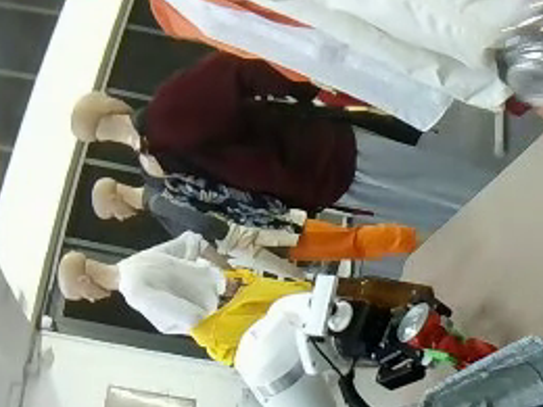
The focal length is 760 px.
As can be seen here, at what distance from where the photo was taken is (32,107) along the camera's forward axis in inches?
224.22

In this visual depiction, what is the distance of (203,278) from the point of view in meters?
2.657

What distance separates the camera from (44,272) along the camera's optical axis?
5.550 metres

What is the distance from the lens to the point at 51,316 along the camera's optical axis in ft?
19.157

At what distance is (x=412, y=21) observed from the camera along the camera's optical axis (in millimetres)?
776

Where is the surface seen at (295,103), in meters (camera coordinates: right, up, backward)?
(0.063, 0.282, -2.124)

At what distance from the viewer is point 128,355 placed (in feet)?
19.377

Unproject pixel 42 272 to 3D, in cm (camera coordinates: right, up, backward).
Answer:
(-171.8, -48.0, -548.7)

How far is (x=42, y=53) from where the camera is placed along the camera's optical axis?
18.535 ft

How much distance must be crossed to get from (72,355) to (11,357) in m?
0.711

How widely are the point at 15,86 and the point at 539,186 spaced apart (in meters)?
5.303

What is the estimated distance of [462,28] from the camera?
0.754 metres

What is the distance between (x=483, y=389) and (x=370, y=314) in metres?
0.209

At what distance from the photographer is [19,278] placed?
539.5 cm

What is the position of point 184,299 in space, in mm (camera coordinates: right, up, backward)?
(-304, -327, -2603)
